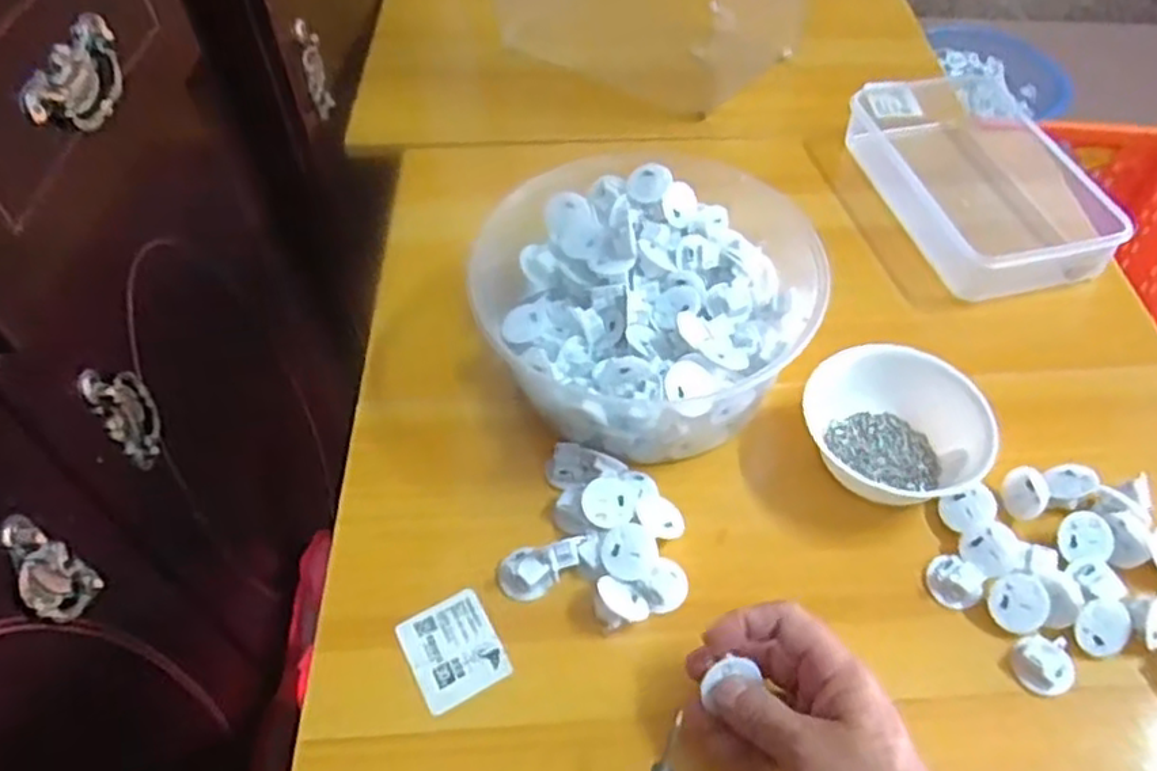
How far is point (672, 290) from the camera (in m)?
0.540
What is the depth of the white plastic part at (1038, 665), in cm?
48.0
